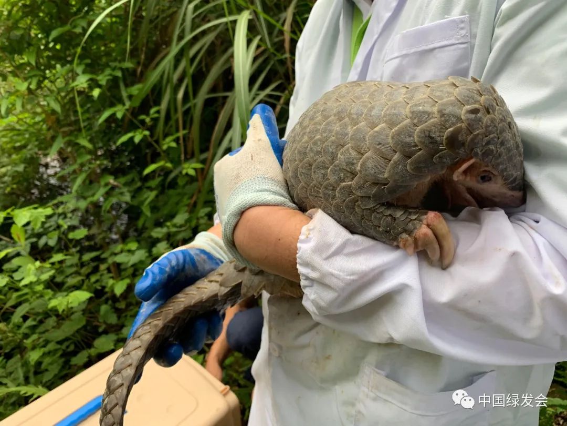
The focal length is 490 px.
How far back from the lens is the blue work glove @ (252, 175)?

Roughly 570 mm.

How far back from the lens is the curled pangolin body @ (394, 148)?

Roughly 438 mm.

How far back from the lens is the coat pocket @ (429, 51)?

Roughly 518 mm.

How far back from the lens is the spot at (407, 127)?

Roughly 430 mm.

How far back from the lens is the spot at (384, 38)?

Roughly 591 mm.

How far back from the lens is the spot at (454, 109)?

Roughly 416 mm.

